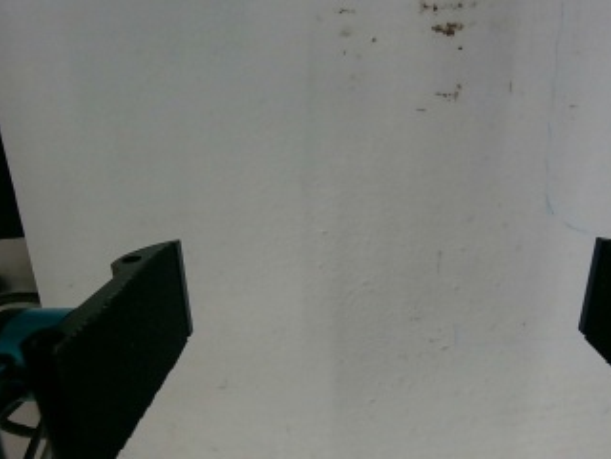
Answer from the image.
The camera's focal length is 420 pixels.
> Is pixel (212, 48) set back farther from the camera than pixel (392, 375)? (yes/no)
No.
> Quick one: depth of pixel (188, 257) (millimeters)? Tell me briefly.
247 millimetres, roughly.
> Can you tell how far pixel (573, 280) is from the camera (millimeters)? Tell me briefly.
249 millimetres or so.
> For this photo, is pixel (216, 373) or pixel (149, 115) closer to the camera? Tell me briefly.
Pixel (149, 115), I think.
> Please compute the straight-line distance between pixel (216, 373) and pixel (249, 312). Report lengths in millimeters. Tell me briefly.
About 47 millimetres apart.
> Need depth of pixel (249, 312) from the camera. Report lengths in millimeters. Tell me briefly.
It's about 255 millimetres away.
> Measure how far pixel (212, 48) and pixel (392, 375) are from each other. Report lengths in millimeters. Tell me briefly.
They're about 221 millimetres apart.
